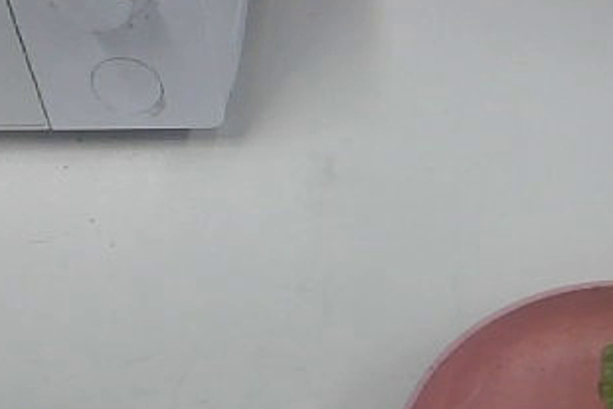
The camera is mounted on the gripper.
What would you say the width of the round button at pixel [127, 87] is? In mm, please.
Something like 34 millimeters.
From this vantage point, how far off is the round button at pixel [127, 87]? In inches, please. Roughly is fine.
About 20 inches.
